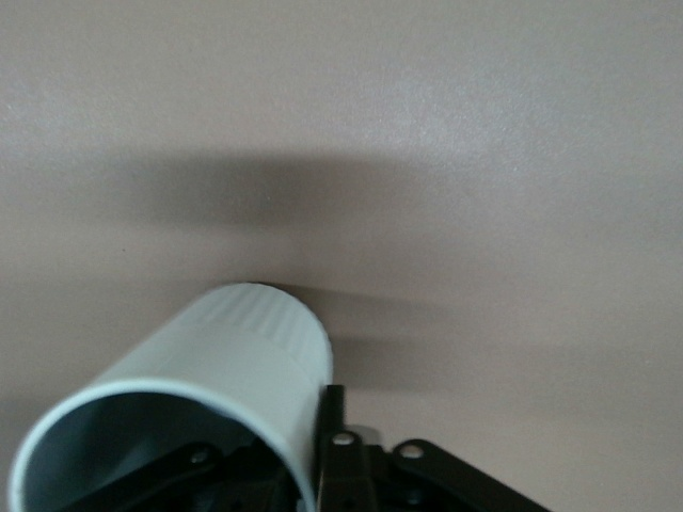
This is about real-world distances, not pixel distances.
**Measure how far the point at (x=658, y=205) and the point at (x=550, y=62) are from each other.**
approx. 7.4 centimeters

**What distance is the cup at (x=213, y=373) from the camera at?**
approx. 11.3 centimeters

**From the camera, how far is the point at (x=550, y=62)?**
approx. 15.8 centimeters

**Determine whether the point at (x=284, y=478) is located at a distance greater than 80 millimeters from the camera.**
yes

